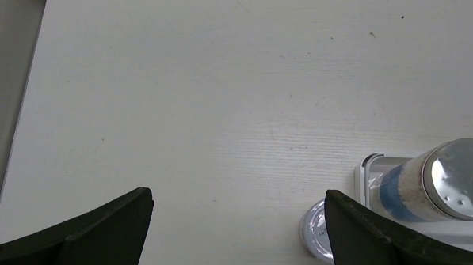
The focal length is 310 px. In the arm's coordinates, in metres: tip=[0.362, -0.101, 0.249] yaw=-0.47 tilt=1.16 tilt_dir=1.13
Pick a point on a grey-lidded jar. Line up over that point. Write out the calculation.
Grey-lidded jar: pixel (456, 181)
Going straight down, the gripper lands at: (259, 227)
Error right in the image ≈ 0.144 m
Error up in the image ≈ 0.021 m
Image right, in the arm's axes = (cos(yaw), sin(yaw)) = (cos(-0.47), sin(-0.47)) = (0.892, -0.453)
Image up, in the arm's axes = (-sin(yaw), cos(yaw)) = (0.453, 0.892)
Move = error right × image right + error up × image up = 0.144 × (0.892, -0.453) + 0.021 × (0.453, 0.892) = (0.138, -0.046) m
Target = tip + move = (0.362, -0.101) + (0.138, -0.046) = (0.500, -0.147) m
Length of the move = √(0.138² + (-0.046)²) = 0.145 m
Lined up before moving (within 0.02 m)? 0.145 ≥ 0.02, so no
